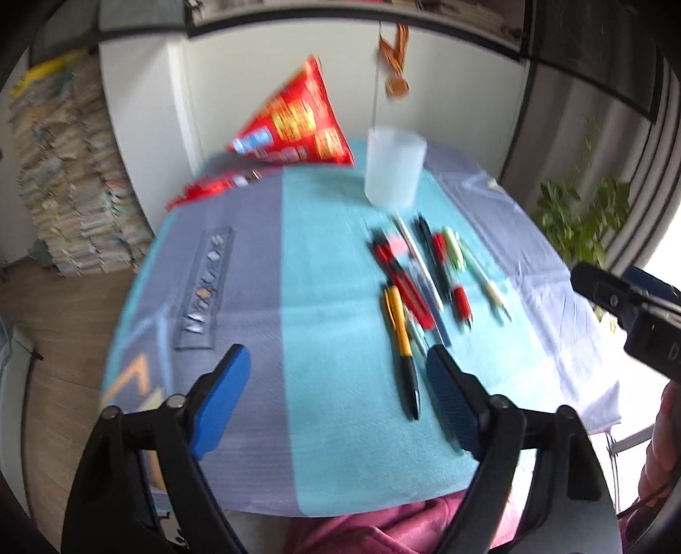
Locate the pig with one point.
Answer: There isn't a pig in this view.
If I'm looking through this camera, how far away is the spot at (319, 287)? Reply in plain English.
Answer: The spot at (319, 287) is at a depth of 249 mm.
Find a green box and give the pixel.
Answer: I don't see any green box in this image.
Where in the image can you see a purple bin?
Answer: This image doesn't seem to have a purple bin in it.
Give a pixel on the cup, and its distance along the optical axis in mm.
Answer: (393, 169), 297 mm
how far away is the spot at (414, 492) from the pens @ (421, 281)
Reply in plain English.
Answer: The segment joining the pens @ (421, 281) and the spot at (414, 492) has a length of 191 mm.
